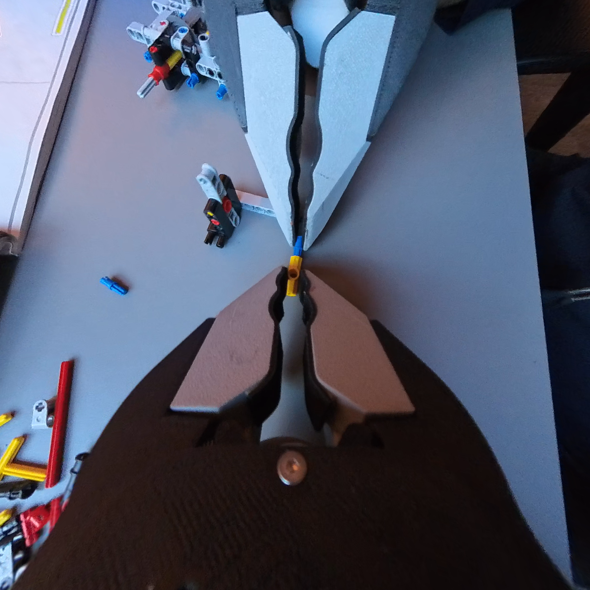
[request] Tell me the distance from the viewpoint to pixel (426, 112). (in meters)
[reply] 0.181
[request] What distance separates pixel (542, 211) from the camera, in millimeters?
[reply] 208
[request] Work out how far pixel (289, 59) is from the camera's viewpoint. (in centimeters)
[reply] 10.4
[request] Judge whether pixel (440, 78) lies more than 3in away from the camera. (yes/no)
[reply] yes
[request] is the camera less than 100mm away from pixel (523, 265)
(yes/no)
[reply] no
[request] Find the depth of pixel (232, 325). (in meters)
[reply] 0.091
